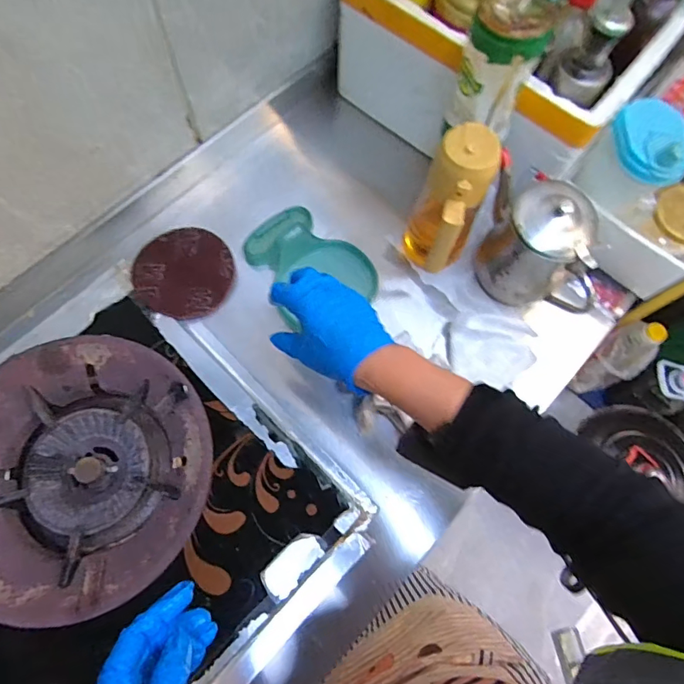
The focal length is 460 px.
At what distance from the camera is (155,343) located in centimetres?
53.1

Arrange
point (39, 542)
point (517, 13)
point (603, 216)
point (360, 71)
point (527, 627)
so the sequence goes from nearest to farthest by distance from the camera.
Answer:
point (517, 13), point (39, 542), point (603, 216), point (360, 71), point (527, 627)

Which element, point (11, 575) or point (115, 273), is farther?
point (115, 273)

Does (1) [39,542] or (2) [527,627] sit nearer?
(1) [39,542]

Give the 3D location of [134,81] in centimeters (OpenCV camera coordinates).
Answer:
(-20.3, -25.5, 44.9)

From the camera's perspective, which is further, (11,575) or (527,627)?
(527,627)

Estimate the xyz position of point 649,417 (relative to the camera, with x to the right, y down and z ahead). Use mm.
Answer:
(670, 164, 1000)

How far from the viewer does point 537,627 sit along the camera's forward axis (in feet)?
3.566

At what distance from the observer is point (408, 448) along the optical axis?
1.315 ft

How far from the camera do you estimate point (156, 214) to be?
1.915ft

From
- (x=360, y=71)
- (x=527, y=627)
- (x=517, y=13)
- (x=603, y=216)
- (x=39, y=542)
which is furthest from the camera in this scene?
(x=527, y=627)

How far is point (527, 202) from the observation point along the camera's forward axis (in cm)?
46.6

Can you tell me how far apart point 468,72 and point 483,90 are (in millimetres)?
23

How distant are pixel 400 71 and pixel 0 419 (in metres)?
0.595

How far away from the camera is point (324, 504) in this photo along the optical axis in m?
0.487

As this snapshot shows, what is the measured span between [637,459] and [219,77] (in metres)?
1.006

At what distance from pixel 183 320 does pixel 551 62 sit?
0.492m

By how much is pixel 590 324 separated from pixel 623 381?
643 mm

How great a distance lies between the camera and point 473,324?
52.9 centimetres

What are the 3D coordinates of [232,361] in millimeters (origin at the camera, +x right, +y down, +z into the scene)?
(-129, 23, 542)

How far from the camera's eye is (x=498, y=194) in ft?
1.777

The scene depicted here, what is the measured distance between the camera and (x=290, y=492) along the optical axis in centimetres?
49.2

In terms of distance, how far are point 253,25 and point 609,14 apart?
0.354 meters
